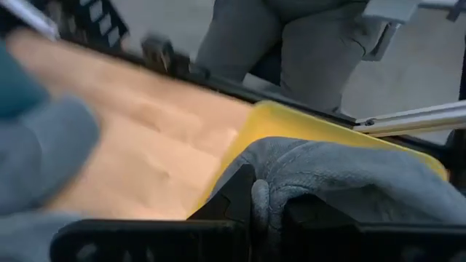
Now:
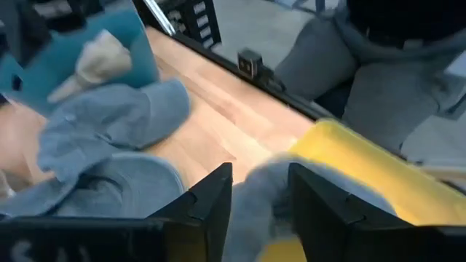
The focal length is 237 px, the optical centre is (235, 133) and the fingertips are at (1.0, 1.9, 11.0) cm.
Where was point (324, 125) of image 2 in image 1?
[262, 108]
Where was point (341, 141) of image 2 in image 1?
[284, 121]
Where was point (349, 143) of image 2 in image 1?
[292, 121]
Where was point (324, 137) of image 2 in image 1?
[265, 120]
